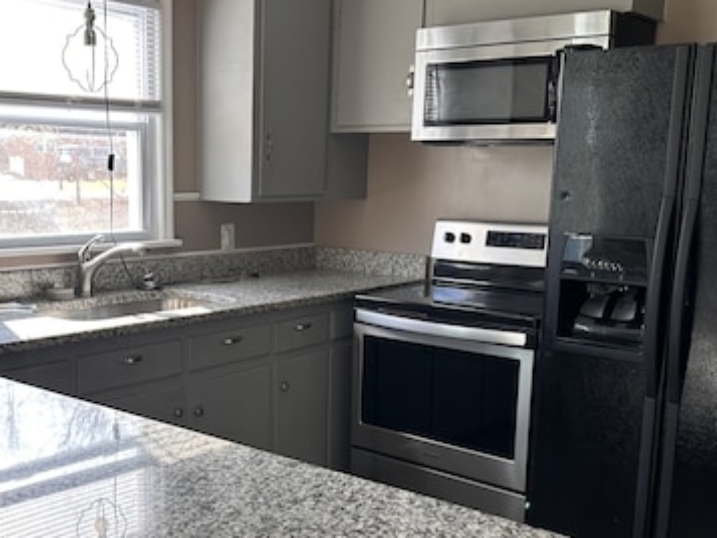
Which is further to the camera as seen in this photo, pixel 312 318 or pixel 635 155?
pixel 312 318

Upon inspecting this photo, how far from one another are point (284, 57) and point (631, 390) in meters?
1.97

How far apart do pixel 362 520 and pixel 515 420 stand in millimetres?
2162

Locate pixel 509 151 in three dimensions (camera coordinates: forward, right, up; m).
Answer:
(3.98, 0.61, 0.47)

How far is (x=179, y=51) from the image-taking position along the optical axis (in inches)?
154

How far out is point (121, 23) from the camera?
368 cm

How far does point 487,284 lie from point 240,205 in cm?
114

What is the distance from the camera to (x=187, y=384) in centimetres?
318

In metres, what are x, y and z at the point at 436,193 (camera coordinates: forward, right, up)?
(4.19, 0.33, 0.32)

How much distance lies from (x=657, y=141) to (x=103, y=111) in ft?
6.65

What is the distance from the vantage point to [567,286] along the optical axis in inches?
120

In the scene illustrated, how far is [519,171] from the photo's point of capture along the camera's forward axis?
156 inches

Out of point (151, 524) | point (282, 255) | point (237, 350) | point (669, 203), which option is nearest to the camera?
point (151, 524)

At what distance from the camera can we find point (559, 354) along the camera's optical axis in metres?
3.07

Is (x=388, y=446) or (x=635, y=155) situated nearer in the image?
(x=635, y=155)

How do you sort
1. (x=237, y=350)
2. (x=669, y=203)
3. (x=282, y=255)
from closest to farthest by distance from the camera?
(x=669, y=203) < (x=237, y=350) < (x=282, y=255)

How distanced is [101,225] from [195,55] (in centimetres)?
85

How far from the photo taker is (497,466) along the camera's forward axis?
3.40m

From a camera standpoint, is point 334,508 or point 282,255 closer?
point 334,508

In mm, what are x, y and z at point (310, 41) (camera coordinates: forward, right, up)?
(4068, -211, 961)

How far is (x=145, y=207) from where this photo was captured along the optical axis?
387cm

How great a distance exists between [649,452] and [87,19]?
2458mm

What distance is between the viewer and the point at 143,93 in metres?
3.79
